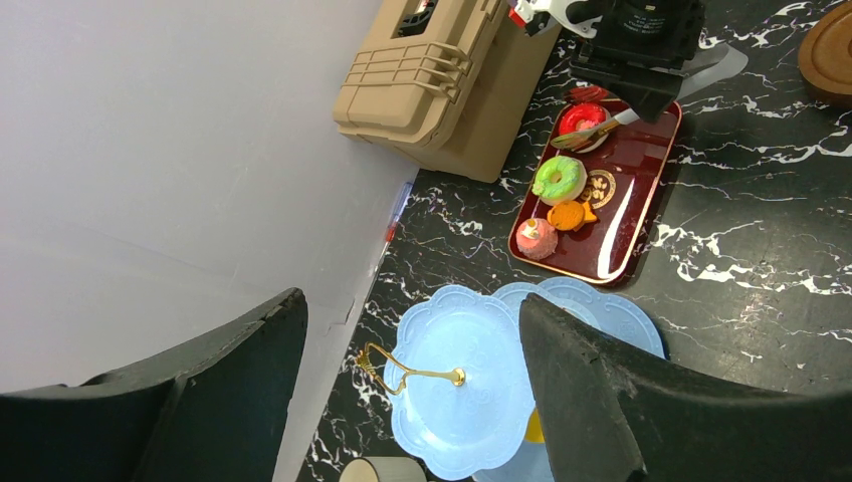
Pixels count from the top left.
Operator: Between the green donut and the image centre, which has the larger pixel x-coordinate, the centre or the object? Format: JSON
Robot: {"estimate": "the object"}
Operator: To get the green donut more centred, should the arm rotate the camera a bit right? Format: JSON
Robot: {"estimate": "yes"}
